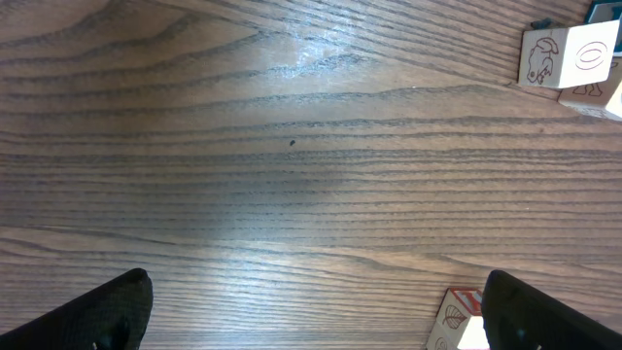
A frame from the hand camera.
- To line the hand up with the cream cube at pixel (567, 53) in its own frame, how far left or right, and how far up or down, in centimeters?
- Shift 13.2 centimeters to the right and 5.8 centimeters up.
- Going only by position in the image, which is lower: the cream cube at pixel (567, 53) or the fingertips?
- In the image, the fingertips appear lower than the cream cube at pixel (567, 53).
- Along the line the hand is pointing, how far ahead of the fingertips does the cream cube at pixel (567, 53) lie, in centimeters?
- 10.1 centimeters or so.
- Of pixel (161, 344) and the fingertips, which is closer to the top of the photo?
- The fingertips are nearer the top of the photo than pixel (161, 344).
